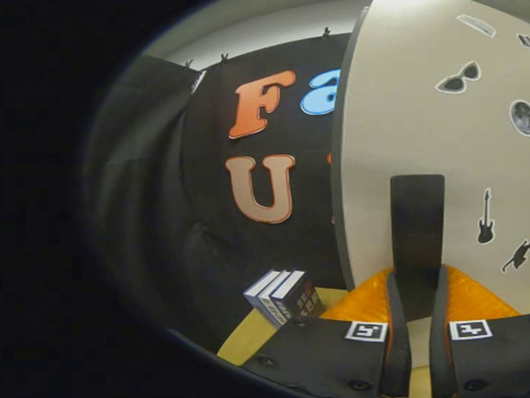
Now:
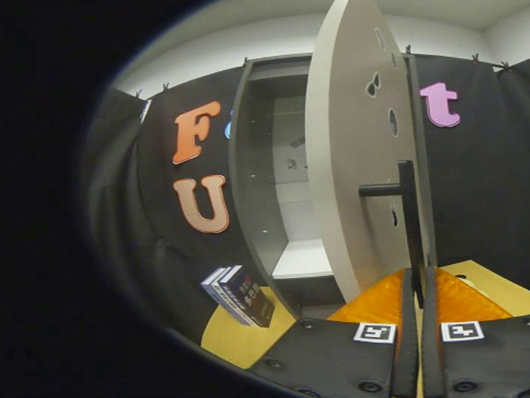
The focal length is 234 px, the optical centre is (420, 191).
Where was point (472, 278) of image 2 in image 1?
out of view
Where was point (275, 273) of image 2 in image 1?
hidden
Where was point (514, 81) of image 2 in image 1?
out of view
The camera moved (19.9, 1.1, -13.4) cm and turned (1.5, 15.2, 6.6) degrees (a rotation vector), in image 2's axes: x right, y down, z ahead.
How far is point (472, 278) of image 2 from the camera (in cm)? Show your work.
Match in image 1: out of view, so can't triangulate
Depth by eye: about 95.4 cm
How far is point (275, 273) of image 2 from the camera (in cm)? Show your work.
Match in image 1: hidden, so can't triangulate
Depth by eye: about 41.7 cm
